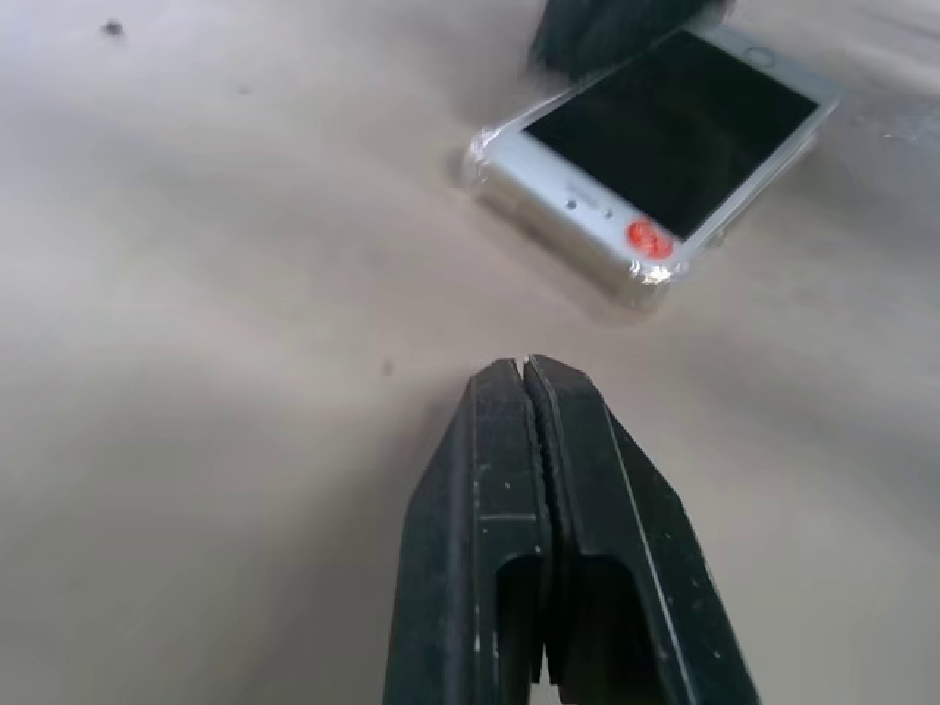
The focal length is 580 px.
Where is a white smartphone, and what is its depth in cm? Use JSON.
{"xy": [632, 169], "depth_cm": 15.0}
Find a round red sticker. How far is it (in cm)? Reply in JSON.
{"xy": [644, 238], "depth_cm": 13.6}
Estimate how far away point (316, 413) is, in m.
0.100
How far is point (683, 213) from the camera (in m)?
0.143
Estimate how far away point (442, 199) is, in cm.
13.8
